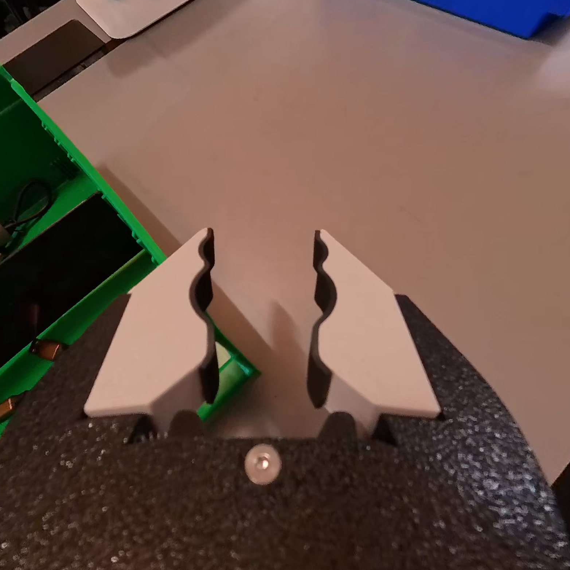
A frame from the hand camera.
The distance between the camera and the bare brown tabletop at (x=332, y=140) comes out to 27.1 cm.
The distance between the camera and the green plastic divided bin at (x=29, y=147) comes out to 24.2 cm.
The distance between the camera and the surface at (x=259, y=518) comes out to 4.7 cm.
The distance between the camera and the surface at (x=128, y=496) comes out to 4.7 cm.
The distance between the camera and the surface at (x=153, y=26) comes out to 34.8 cm.
